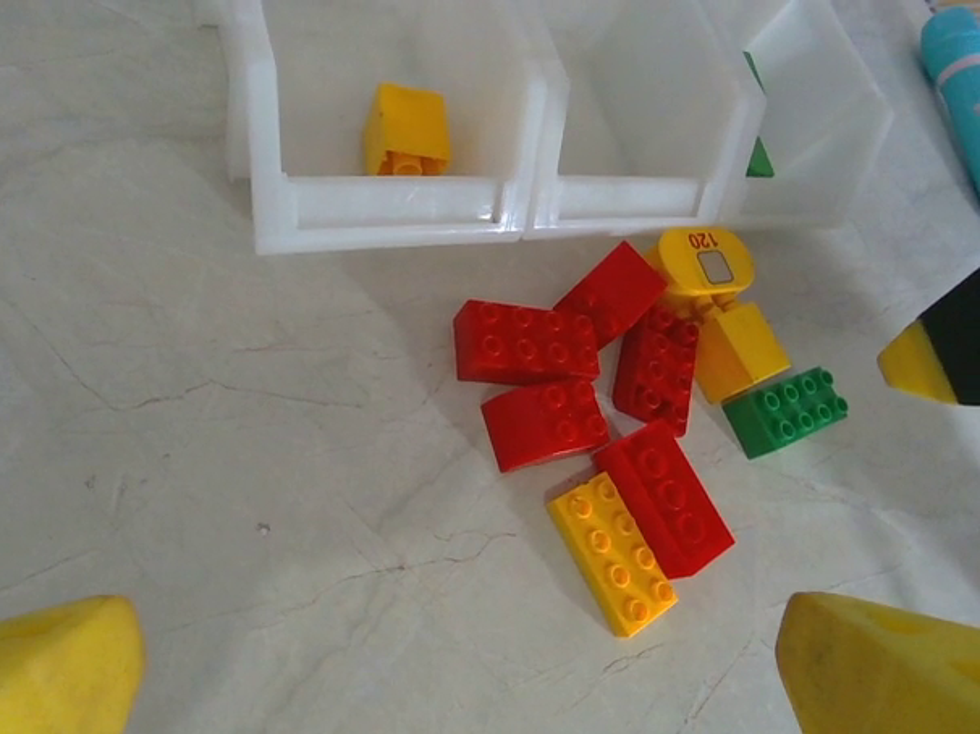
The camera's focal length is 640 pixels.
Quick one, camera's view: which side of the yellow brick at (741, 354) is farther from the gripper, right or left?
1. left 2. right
2
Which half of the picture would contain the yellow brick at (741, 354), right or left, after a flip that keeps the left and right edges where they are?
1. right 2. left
1
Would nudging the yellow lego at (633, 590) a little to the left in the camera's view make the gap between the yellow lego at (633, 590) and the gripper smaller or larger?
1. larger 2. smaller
2
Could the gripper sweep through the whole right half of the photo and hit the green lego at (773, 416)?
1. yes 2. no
1
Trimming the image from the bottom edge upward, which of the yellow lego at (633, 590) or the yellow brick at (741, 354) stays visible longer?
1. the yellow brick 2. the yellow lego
1
